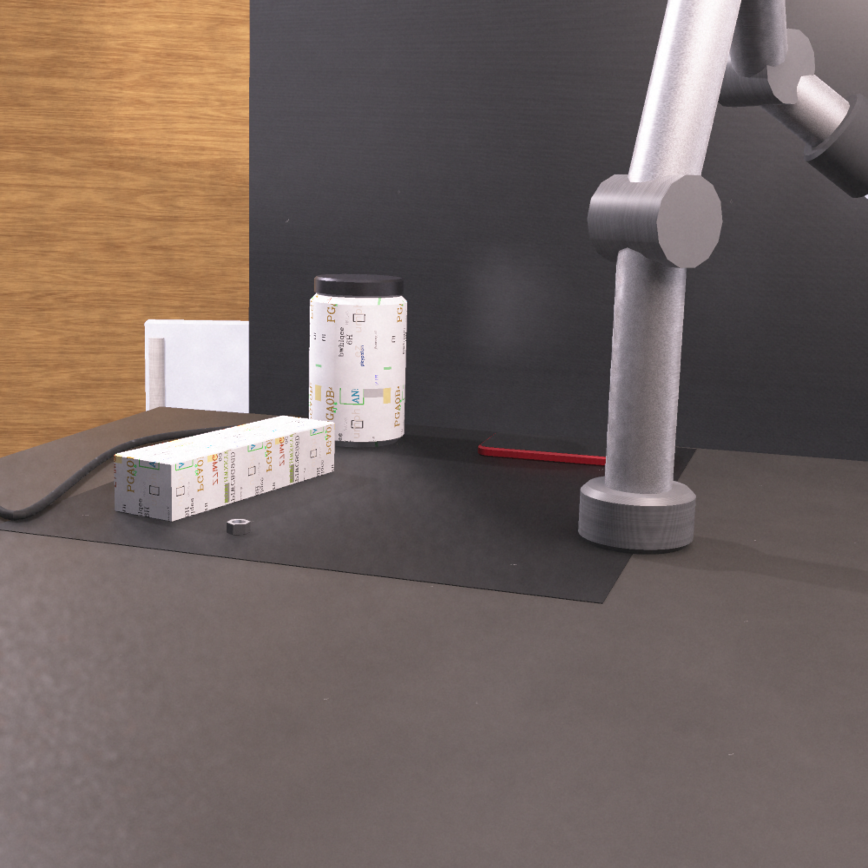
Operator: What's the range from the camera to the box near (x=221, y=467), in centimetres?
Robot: 85.5
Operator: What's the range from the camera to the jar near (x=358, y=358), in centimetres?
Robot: 105.3
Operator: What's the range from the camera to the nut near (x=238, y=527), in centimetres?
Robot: 79.1
